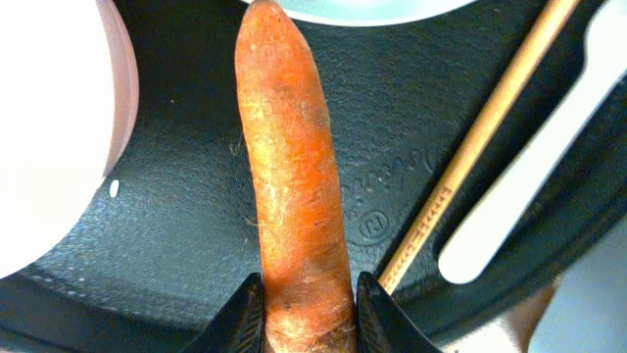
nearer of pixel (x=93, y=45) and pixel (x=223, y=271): Pixel (x=93, y=45).
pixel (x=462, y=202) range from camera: 144 mm.
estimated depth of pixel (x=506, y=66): 130 mm.
